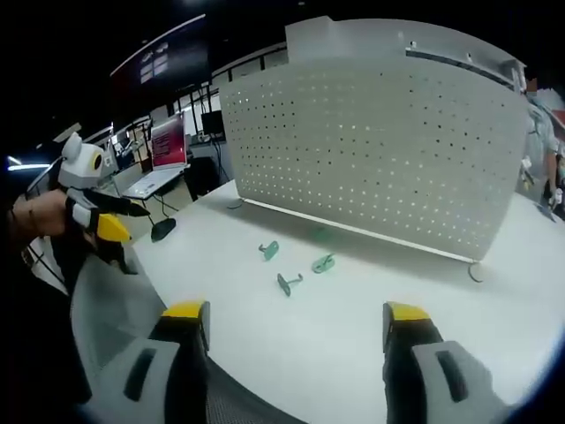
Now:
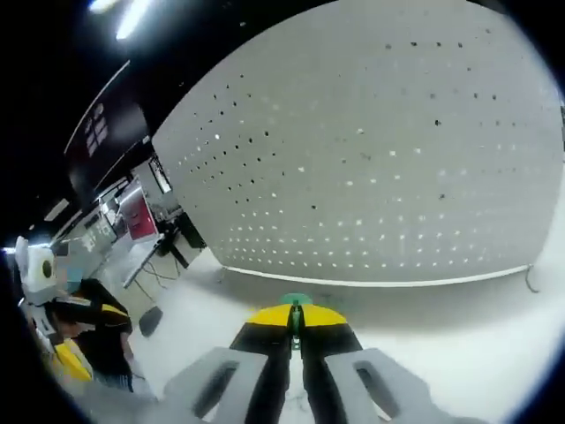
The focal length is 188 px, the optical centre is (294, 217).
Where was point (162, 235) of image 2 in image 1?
[189, 165]
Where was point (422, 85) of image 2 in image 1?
[403, 111]
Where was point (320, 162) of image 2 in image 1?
[336, 137]
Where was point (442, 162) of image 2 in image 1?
[404, 155]
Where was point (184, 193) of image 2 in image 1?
[232, 133]
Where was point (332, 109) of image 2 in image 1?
[351, 110]
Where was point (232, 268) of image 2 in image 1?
[247, 200]
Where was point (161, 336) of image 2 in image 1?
[173, 243]
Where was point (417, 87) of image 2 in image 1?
[399, 112]
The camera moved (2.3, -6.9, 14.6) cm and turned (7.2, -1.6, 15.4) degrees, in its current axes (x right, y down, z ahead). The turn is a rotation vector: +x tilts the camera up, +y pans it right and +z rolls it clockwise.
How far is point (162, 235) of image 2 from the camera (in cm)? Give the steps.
In image 1: (189, 165)
Lens distortion: too large to triangulate
Depth ≈ 56.8 cm
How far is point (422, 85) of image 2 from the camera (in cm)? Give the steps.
In image 1: (403, 111)
Lens distortion: too large to triangulate
Depth ≈ 10.3 cm
